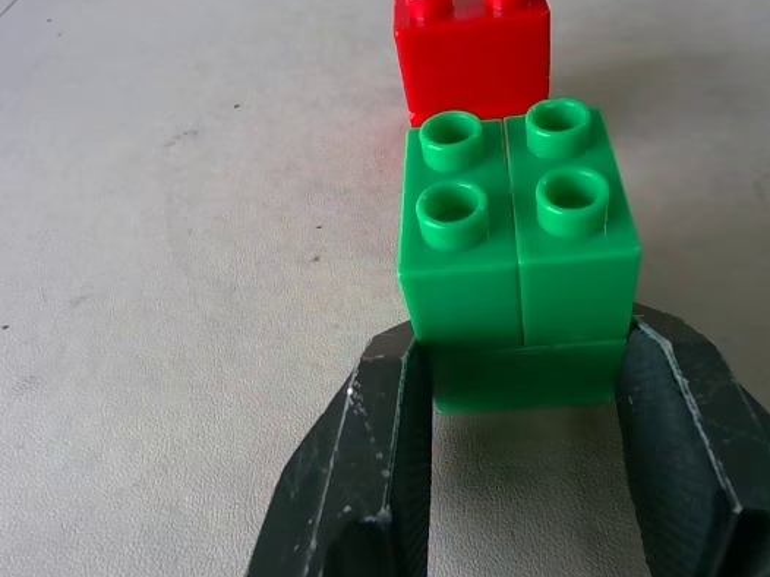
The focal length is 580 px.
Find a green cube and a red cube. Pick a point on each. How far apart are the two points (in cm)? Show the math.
Green cube: at (457, 268), depth ~ 7.9 cm
Red cube: at (470, 16), depth ~ 12.0 cm
Gap across the image ~ 5.5 cm
Depth gap = 12.0 - 7.9 = 4.1 cm
Straight-line distance = sqrt(gap across the image**2 + depth gap**2) = sqrt(5.5**2 + 4.1**2) = 6.9 cm
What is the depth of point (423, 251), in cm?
8.1
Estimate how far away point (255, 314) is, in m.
0.124
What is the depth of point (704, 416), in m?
0.066
